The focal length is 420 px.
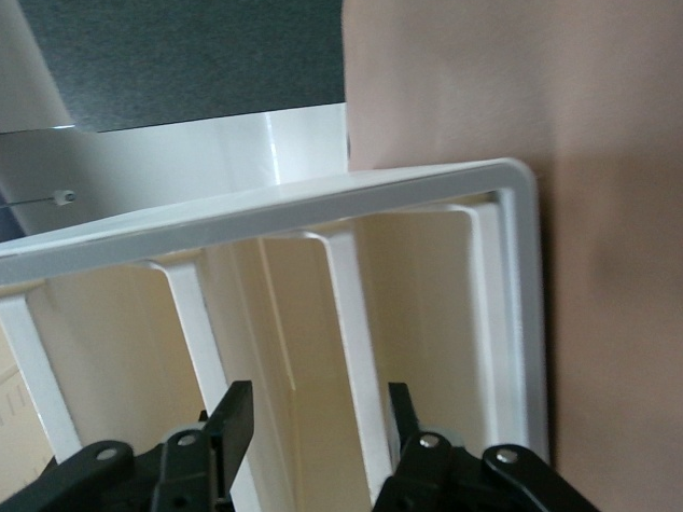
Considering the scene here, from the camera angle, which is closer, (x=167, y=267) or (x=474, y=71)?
(x=167, y=267)

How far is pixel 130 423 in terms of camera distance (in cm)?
21.6

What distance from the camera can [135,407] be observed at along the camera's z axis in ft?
0.732

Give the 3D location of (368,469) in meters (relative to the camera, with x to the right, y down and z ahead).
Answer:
(0.013, 0.102, 0.197)

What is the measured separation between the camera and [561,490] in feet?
0.304

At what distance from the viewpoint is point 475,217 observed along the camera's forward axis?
0.604 ft

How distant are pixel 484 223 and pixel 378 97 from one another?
0.284m

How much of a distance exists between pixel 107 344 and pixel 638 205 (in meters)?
0.239

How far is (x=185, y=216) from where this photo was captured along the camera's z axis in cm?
17.8

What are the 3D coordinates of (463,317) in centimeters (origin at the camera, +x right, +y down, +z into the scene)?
(6.4, 3.2, 21.7)

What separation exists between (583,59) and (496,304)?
0.105m

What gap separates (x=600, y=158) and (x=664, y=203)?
0.030 metres

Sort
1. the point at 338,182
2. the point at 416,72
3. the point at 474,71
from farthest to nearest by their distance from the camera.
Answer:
the point at 416,72 > the point at 474,71 > the point at 338,182

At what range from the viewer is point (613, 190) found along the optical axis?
0.482 ft

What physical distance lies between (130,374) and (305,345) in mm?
332

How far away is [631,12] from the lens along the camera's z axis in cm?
12.9

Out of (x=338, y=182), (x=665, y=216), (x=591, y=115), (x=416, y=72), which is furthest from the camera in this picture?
(x=416, y=72)

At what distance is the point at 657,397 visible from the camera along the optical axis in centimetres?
14.2

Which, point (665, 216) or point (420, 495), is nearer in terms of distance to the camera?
point (420, 495)

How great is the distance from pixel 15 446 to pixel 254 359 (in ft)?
0.442

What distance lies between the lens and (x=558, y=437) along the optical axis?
0.675 ft

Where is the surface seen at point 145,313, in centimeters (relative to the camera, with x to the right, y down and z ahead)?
(-11.7, 3.4, 25.0)

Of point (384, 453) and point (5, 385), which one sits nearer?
point (384, 453)
